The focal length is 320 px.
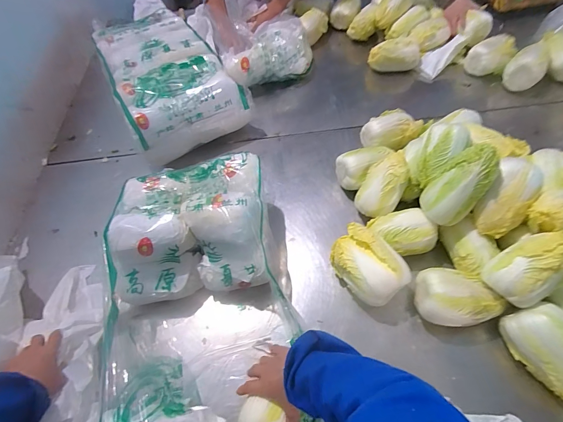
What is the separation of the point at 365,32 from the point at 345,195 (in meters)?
0.77

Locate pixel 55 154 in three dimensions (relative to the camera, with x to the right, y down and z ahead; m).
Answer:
(-0.775, -0.193, 1.106)

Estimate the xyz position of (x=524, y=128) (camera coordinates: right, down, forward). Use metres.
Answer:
(0.696, -0.236, 0.924)

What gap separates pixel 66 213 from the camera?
95.2cm

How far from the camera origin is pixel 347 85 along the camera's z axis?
1.14 meters

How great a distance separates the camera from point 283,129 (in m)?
1.04

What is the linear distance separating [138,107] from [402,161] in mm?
703

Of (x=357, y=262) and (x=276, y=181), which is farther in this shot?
(x=276, y=181)

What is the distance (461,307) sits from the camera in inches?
23.16

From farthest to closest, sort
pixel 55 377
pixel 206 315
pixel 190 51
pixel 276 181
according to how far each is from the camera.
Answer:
pixel 190 51
pixel 276 181
pixel 206 315
pixel 55 377

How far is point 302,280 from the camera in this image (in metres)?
0.75

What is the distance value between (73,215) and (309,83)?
887 millimetres

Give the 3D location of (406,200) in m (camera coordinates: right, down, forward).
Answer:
(0.307, -0.027, 0.790)

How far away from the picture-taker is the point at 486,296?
1.942 feet

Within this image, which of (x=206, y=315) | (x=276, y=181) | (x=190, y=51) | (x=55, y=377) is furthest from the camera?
(x=190, y=51)

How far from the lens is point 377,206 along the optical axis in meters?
0.75

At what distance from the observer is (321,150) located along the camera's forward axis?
961mm

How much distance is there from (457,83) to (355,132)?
40.8cm

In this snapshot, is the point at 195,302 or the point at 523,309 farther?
the point at 195,302

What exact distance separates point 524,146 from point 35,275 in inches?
49.95

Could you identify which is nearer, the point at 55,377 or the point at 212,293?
the point at 55,377

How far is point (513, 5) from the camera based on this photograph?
1.18 m

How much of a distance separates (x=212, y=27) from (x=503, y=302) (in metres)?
1.30
